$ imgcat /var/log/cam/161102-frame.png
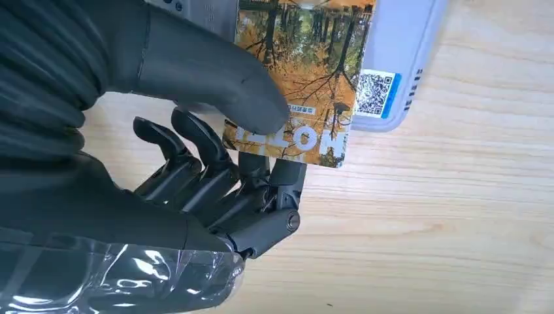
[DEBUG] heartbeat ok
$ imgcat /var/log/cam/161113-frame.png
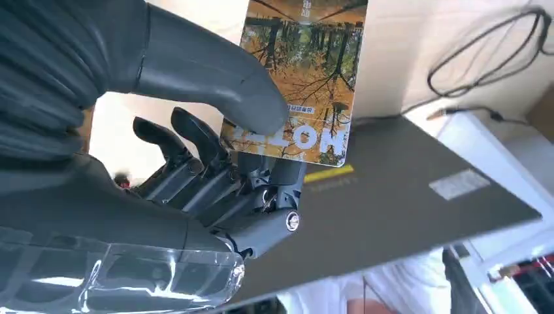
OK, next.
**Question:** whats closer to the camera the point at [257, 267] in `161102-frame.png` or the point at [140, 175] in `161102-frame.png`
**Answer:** The point at [140, 175] in `161102-frame.png`

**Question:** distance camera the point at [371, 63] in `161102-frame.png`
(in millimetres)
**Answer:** 127 millimeters

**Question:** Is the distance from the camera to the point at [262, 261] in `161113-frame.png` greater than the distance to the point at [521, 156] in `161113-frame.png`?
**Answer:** Nope

